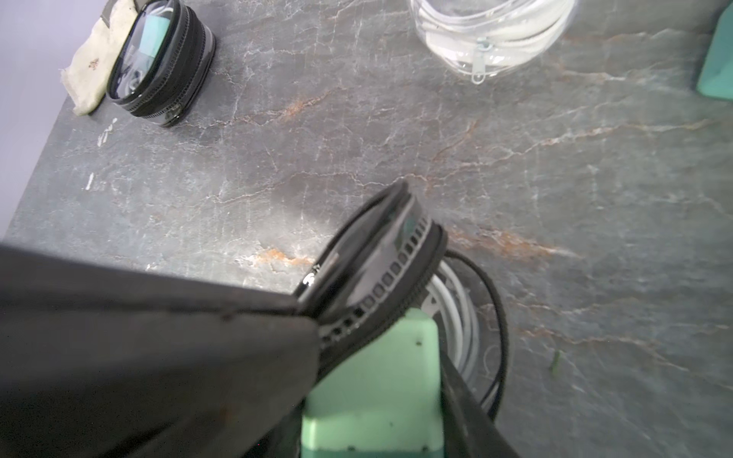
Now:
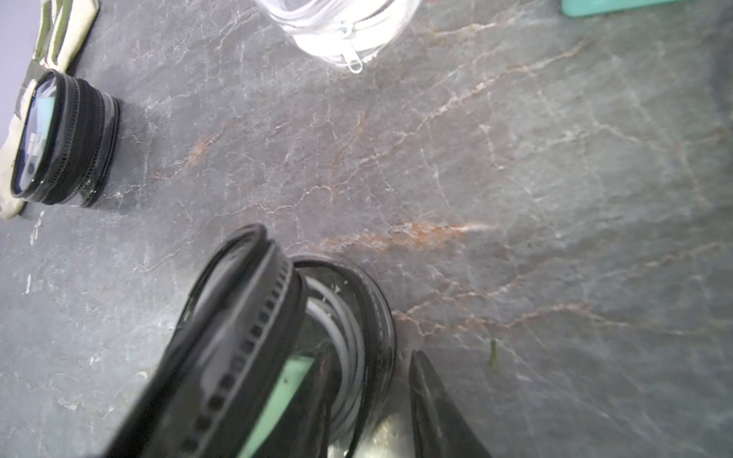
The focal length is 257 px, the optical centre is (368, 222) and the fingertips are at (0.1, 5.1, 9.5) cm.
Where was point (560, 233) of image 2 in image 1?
[642, 278]
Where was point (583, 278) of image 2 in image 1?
[655, 321]
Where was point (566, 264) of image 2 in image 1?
[642, 306]
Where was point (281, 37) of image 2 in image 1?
[403, 28]
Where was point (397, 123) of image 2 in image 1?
[506, 141]
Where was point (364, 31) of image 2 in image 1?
[501, 50]
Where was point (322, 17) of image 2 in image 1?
[474, 29]
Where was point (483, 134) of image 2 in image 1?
[589, 174]
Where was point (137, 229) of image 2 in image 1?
[216, 162]
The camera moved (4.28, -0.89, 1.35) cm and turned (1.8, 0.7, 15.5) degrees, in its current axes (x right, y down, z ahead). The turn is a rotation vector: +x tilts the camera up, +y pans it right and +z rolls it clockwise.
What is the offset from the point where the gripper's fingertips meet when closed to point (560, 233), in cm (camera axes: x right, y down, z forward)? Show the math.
Same point in image 1: (642, 278)
Lens distortion: small
Corrected for the turn = (642, 278) rotated by (-1.8, -0.7, -15.5) degrees = (642, 211)
Shift in x = 642 − 560 = 82 px
Pixels from centre = 642 − 368 = 274 px
Depth = (focal length × move right − pixels from centre × move ahead) ÷ shift = (257 × 4.28 − 274 × 1.35) ÷ 82 = (1099.96 − 369.9) ÷ 82 = 730.06 ÷ 82 = 8.9 cm
Right of the camera = (x − centre x) × depth ÷ focal length = (560 − 368) × 8.9 ÷ 257 = 6.6 cm
Down from the camera = (y − centre y) × depth ÷ focal length = (233 − 222) × 8.9 ÷ 257 = 0.4 cm
From the fingertips = (right, down, depth) − fingertips = (6.6, 0.4, 8.9) − (0.1, 5.1, 9.5) = (6.5, -4.7, -0.6) cm
Between the fingers? no
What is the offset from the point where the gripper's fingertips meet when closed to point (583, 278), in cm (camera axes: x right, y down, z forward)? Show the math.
Same point in image 1: (655, 321)
Lens distortion: small
Corrected for the turn = (655, 321) rotated by (-1.8, -0.7, -15.5) degrees = (667, 249)
Shift in x = 667 − 583 = 84 px
Pixels from centre = 667 − 368 = 299 px
Depth = (focal length × move right − pixels from centre × move ahead) ÷ shift = (257 × 4.28 − 299 × 1.35) ÷ 84 = (1099.96 − 403.65) ÷ 84 = 696.31 ÷ 84 = 8.3 cm
Right of the camera = (x − centre x) × depth ÷ focal length = (583 − 368) × 8.3 ÷ 257 = 6.9 cm
Down from the camera = (y − centre y) × depth ÷ focal length = (278 − 222) × 8.3 ÷ 257 = 1.8 cm
From the fingertips = (right, down, depth) − fingertips = (6.9, 1.8, 8.3) − (0.1, 5.1, 9.5) = (6.8, -3.3, -1.2) cm
Between the fingers? no
